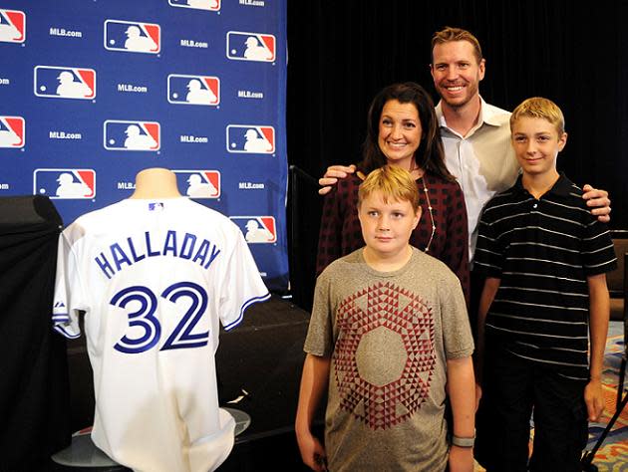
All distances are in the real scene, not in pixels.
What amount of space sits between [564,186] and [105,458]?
1595 mm

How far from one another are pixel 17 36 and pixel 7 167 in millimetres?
811

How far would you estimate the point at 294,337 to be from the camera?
2.80 metres

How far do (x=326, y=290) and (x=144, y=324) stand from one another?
0.53 metres

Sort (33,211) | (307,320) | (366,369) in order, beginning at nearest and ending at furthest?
(366,369), (33,211), (307,320)

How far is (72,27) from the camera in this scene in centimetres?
325

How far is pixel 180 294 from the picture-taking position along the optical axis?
4.78ft

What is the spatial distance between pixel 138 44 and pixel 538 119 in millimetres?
2737

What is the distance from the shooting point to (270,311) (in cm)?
332

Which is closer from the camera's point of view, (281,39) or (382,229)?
(382,229)

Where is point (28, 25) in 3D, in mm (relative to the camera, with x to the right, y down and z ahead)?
(-1764, -1303, 3172)

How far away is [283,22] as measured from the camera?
12.0 ft

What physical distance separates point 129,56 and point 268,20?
3.25ft

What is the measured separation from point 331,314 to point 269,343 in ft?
4.82

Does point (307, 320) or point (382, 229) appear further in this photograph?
point (307, 320)

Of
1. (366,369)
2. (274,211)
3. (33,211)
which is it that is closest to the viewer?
(366,369)

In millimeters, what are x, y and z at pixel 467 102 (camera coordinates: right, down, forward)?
(558, -489, 1871)

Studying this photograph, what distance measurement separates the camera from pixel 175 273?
1.45 m

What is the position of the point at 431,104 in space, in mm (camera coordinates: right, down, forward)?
(352, -397, 1544)

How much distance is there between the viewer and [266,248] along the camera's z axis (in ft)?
12.2

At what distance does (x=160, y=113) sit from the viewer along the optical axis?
11.3 feet

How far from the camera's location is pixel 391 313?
4.02ft
